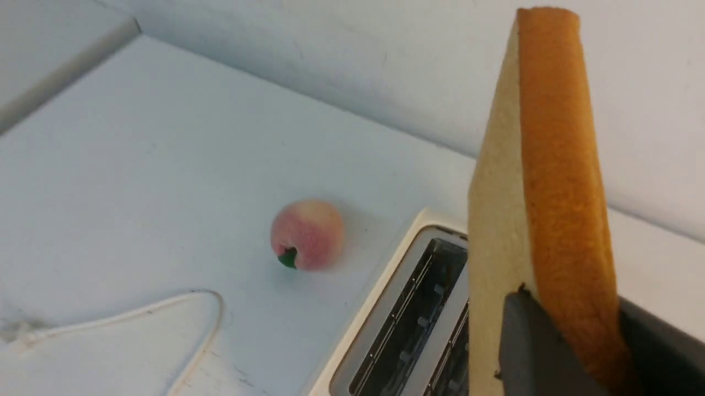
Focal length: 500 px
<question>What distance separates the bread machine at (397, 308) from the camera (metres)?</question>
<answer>0.334m</answer>
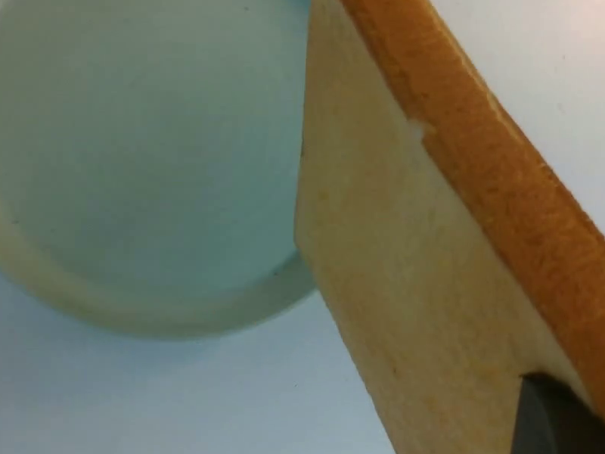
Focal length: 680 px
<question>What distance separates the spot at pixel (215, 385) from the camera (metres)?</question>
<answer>0.307m</answer>
